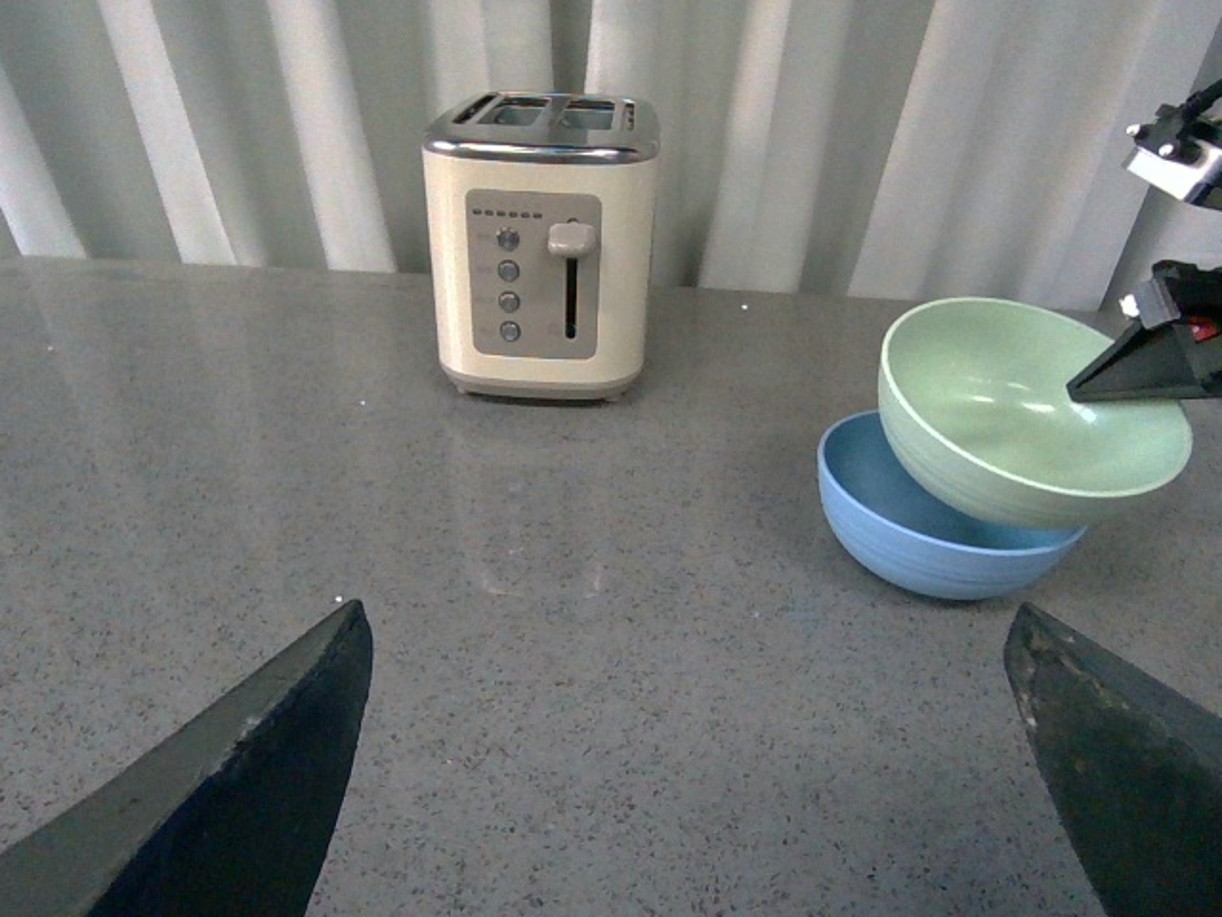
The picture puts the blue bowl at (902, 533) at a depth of 34.8 cm.
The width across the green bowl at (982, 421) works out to 14.1 cm.
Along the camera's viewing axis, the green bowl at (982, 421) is 42.9 cm out.
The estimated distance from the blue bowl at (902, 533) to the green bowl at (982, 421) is 12.5 cm.
